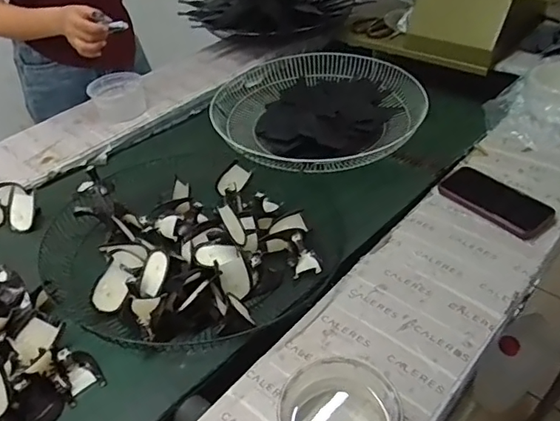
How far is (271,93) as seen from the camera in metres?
1.19

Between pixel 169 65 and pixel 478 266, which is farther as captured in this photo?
pixel 169 65

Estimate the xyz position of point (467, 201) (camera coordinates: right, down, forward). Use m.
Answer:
(0.289, -0.014, 0.779)

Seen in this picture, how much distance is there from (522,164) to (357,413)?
536 millimetres

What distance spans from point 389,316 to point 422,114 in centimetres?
52.0

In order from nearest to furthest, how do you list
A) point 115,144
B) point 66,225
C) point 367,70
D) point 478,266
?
point 478,266 → point 66,225 → point 115,144 → point 367,70

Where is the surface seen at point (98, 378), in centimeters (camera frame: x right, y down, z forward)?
(-22.1, 20.4, 61.9)

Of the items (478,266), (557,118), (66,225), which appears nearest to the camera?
(478,266)

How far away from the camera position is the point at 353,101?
1077 millimetres

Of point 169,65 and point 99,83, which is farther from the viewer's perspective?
point 169,65

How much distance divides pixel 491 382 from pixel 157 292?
103.9cm

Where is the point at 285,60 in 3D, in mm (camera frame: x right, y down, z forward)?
(15, -379, 1282)

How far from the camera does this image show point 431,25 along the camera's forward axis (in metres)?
1.25

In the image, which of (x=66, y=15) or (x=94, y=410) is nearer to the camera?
(x=94, y=410)

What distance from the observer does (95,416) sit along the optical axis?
1.926 ft

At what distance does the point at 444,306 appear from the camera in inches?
25.35

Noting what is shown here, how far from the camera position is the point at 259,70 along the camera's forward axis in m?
1.26

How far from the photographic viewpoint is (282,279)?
2.419 ft

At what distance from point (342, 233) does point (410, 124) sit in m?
0.33

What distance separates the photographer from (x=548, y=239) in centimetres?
72.0

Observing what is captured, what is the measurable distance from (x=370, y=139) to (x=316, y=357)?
49.5 cm

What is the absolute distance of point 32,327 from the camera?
63.2cm

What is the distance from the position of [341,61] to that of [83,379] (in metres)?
0.94
